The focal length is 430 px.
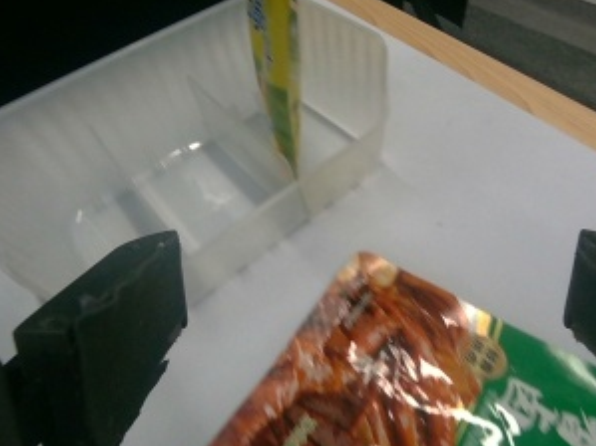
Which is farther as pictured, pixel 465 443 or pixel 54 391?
pixel 465 443

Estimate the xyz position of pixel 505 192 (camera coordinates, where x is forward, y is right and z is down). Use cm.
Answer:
(28.8, 14.4, -2.1)

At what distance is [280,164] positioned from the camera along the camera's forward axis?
263 mm

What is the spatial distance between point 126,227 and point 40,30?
985 millimetres

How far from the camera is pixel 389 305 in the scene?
0.245 metres

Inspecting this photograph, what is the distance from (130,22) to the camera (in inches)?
45.40

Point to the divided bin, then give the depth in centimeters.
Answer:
[164, 186], 34.4 centimeters

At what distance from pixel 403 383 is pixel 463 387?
2.9cm

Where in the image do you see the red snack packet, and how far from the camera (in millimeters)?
(385,385), 216 millimeters

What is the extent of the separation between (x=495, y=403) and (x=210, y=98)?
255mm

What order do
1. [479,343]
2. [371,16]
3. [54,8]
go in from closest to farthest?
[479,343] < [371,16] < [54,8]

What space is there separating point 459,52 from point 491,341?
1.028ft

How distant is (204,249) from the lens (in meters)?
0.241

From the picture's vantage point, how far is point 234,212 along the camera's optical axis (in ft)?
1.046

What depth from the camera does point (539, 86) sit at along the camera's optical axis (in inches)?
14.79

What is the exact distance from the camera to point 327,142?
1.139 feet

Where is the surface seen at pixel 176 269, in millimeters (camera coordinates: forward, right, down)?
(88, -24, 9)

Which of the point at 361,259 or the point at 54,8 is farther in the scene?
the point at 54,8

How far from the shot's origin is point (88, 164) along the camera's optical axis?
1.056ft
